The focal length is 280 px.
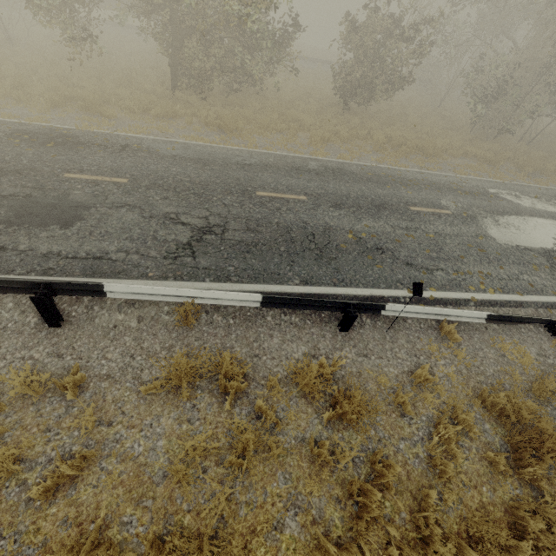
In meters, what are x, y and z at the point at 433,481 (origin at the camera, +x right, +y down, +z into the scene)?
(2.15, 2.82, 3.85)

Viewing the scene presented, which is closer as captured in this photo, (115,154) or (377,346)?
(377,346)

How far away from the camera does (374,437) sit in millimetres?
4117

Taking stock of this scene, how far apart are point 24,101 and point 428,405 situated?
54.0 ft

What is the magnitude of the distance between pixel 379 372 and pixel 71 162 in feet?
30.9

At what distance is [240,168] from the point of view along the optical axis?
918cm

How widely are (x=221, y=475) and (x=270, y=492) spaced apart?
643 millimetres

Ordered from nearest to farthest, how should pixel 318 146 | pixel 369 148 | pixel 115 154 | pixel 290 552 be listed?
1. pixel 290 552
2. pixel 115 154
3. pixel 318 146
4. pixel 369 148

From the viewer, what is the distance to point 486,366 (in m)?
5.36

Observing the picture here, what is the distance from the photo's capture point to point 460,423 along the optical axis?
441 centimetres

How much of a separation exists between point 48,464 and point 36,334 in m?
2.04

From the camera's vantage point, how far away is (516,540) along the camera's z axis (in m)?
3.42

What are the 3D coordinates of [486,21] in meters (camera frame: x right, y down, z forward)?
(13.09, -16.09, 17.42)

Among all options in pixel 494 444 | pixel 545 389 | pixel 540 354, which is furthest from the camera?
pixel 540 354

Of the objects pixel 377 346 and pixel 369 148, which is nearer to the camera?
pixel 377 346

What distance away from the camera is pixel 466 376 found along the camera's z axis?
512cm

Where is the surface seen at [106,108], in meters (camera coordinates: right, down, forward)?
(-7.21, -7.14, 11.69)

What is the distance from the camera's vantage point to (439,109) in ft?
72.6

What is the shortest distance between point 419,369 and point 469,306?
276cm

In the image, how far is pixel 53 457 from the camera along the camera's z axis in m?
3.37

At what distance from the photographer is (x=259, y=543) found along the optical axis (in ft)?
10.4

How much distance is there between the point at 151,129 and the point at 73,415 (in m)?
10.9

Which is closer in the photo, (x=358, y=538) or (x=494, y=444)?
(x=358, y=538)
